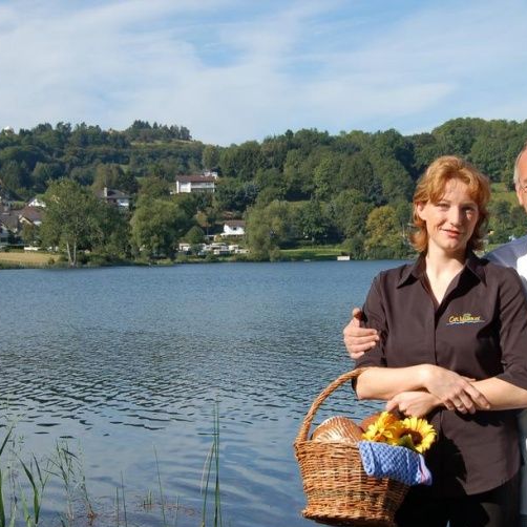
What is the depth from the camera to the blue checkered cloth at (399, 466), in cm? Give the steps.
Edge pixels: (359, 455), (430, 472)
Physical span across the line of sight ≈ 27.9 cm
Apparent span = √((430 − 359)² + (472 − 455)²) = 73 px
Focal length ≈ 860 px
Distance = focal length × physical span ÷ apparent span = 860 × 27.9 ÷ 73 = 328.7 cm
